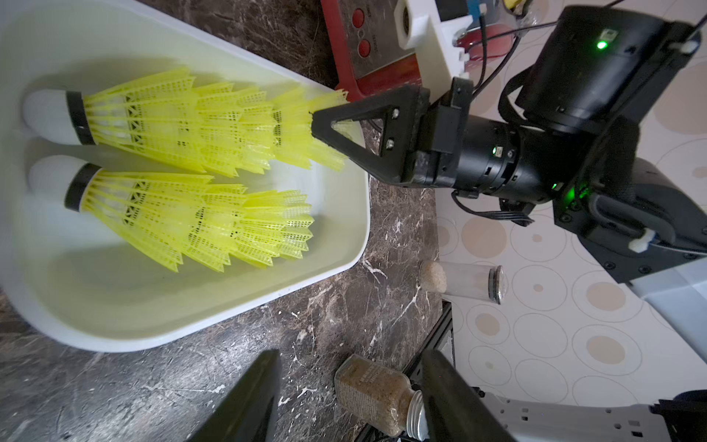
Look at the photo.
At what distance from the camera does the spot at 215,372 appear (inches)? 8.3 in
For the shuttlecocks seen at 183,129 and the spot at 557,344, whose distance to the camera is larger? the spot at 557,344
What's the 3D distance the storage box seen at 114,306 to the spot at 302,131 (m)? 0.166 m
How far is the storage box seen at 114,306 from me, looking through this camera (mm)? 139 mm
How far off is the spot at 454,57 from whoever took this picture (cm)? 18.5 cm
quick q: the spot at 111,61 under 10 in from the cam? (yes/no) yes
